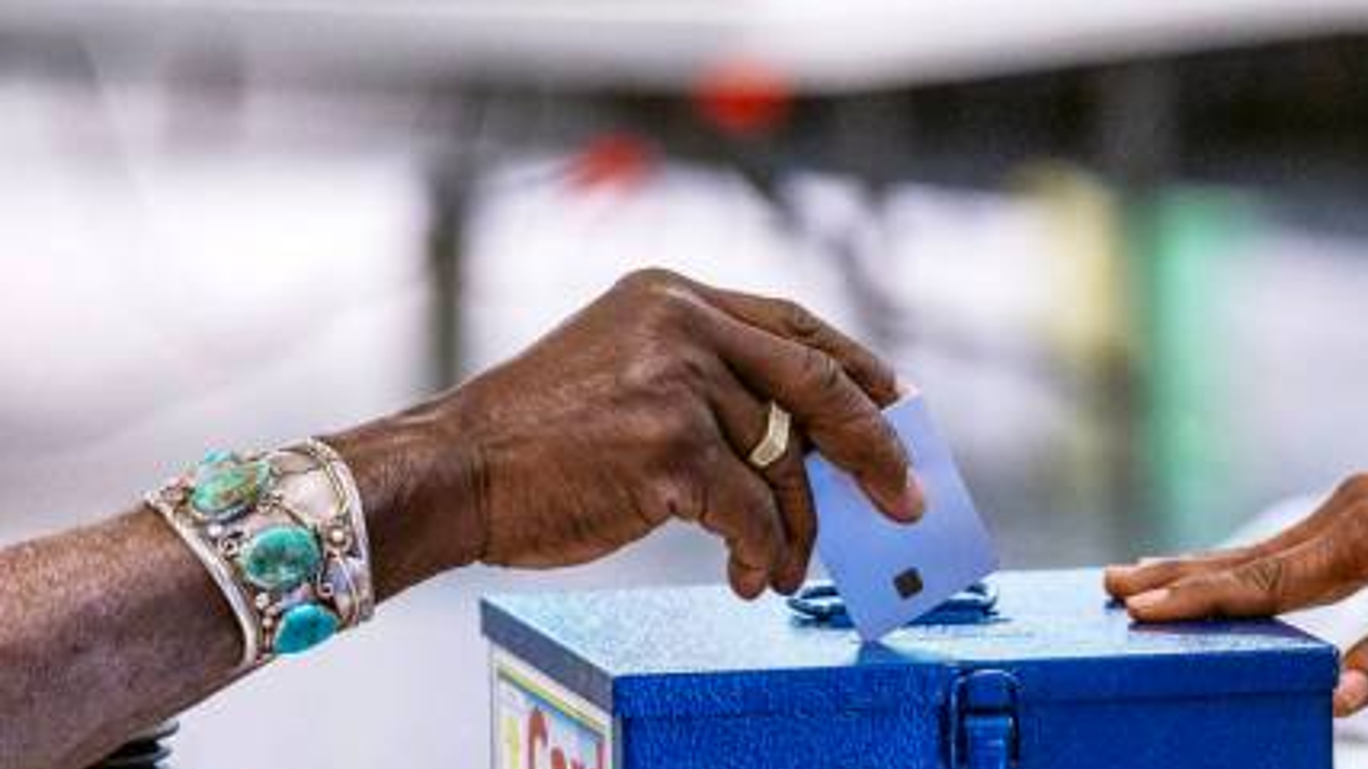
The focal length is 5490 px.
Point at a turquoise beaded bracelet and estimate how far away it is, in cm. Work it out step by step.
Pixel: (277, 543)
Opposite edges: (213, 456), (341, 629)
Apparent span = sqrt((341 - 213)^2 + (629 - 456)^2) = 215 px
True span ≈ 7.6 cm
Depth = focal length * true span / apparent span = 5490 * 7.6 / 215 = 194.1 cm
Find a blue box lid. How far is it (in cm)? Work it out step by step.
Pixel: (866, 674)
Opposite edges: (488, 636), (1334, 655)
Apparent span = sqrt((1334 - 488)^2 + (655 - 636)^2) = 846 px
True span ≈ 28.8 cm
Depth = focal length * true span / apparent span = 5490 * 28.8 / 846 = 186.9 cm
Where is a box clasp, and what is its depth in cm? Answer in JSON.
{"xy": [985, 754], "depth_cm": 183.8}
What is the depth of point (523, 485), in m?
1.946
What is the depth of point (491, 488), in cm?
194.9
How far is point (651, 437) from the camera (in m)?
1.924
